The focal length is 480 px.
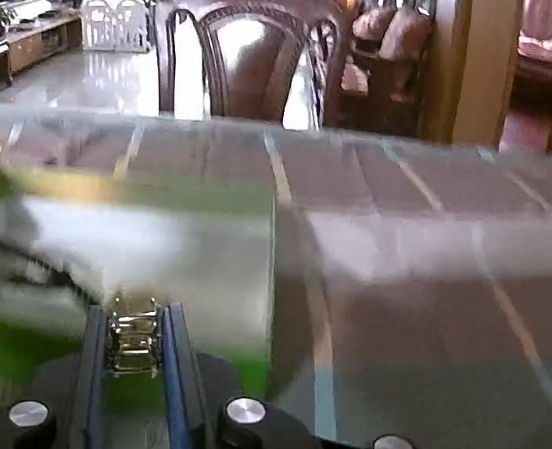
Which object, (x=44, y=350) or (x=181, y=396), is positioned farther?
(x=44, y=350)

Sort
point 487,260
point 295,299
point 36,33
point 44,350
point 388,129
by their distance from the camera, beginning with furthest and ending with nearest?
1. point 36,33
2. point 388,129
3. point 487,260
4. point 295,299
5. point 44,350

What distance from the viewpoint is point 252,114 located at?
1.073 m

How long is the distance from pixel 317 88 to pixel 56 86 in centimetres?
305.0

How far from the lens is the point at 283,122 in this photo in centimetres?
111.0

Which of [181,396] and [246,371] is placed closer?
[181,396]

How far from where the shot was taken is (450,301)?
44.5cm

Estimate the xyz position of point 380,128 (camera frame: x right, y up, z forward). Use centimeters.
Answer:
(60.7, 52.2, 265.6)

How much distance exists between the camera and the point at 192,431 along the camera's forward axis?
7.5cm

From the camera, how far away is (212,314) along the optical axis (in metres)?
0.393

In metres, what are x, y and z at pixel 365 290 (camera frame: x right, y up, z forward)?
(0.085, -0.061, 0.444)

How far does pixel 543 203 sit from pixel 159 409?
616mm

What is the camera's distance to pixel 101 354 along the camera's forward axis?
0.093 metres

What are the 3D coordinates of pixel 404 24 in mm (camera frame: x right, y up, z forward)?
(795, 1100, 2539)

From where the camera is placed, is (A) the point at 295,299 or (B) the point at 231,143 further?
(B) the point at 231,143

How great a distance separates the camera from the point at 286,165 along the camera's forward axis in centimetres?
65.8

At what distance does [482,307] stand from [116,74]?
389.0cm

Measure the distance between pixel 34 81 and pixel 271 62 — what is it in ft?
10.589

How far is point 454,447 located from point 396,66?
99.13 inches

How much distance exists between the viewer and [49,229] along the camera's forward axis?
0.443 metres

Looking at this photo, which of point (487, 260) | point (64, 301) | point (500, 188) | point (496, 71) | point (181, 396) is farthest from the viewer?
point (496, 71)

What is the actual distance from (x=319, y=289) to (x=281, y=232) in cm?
8.7

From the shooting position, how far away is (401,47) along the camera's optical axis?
2.521 metres
